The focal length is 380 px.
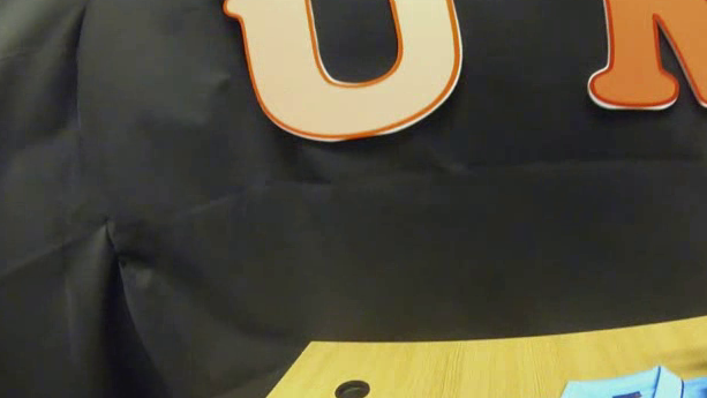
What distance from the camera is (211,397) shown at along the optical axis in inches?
23.70

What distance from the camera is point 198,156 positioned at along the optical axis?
558mm

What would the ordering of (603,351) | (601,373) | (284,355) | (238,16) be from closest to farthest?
1. (601,373)
2. (603,351)
3. (238,16)
4. (284,355)

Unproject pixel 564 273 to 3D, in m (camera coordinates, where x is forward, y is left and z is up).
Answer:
(0.441, -0.292, -0.112)

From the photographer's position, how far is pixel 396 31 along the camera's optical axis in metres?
0.408

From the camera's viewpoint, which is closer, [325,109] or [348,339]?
[325,109]

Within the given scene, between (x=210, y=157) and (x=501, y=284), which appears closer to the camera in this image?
(x=501, y=284)

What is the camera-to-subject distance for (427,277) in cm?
51.1

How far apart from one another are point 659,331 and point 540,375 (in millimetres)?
233

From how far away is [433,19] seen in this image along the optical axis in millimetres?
387

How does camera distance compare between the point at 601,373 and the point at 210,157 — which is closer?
the point at 601,373

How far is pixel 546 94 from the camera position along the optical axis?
1.224 ft

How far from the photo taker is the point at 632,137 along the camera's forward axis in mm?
348

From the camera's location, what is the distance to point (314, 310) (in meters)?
0.593

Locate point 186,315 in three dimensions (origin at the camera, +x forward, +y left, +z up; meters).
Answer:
(0.607, 0.322, -0.225)

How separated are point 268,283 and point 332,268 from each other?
0.124 m

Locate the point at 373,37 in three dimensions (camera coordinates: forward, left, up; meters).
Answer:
(0.424, -0.014, 0.231)

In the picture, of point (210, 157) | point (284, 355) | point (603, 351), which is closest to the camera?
point (603, 351)

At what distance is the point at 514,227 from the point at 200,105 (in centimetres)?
51.2

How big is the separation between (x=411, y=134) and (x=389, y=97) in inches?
2.32

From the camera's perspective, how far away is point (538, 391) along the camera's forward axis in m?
0.371

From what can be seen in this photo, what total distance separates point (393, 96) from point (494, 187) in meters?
0.178

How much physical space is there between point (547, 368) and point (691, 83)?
0.486 meters
